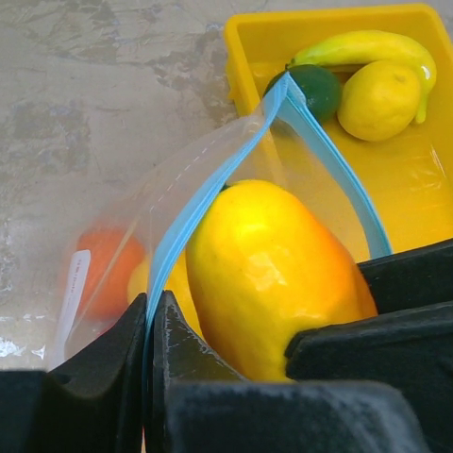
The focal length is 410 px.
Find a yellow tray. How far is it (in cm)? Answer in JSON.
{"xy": [437, 176], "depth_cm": 44.7}
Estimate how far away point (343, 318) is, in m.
0.12
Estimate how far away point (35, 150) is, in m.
0.39
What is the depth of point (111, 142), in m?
0.41
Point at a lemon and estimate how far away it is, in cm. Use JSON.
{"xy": [381, 96], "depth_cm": 39.0}
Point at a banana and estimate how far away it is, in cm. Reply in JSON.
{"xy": [364, 46], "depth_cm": 40.6}
